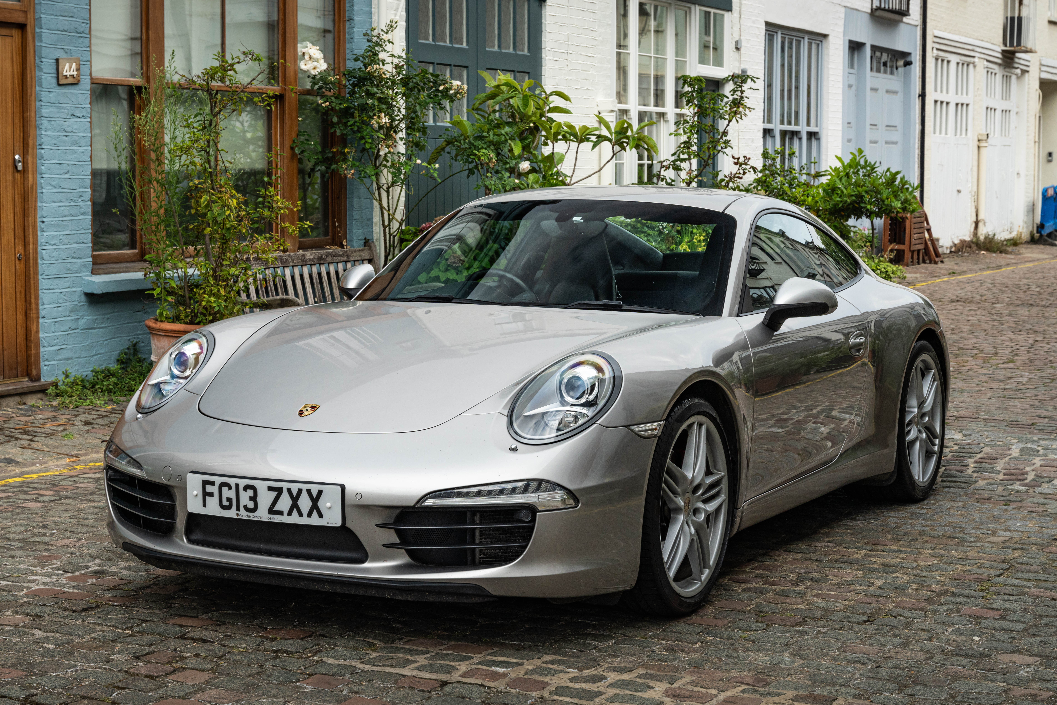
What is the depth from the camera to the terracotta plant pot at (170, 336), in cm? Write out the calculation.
Edge pixels: (152, 360), (199, 324)
Physical size across the line of sight ≈ 38.0 cm
Size in pixels = √((199 − 152)² + (360 − 324)²) = 59 px
Focal length ≈ 1320 px
Depth = focal length × physical size ÷ size in pixels = 1320 × 38.0 ÷ 59 = 850.2 cm
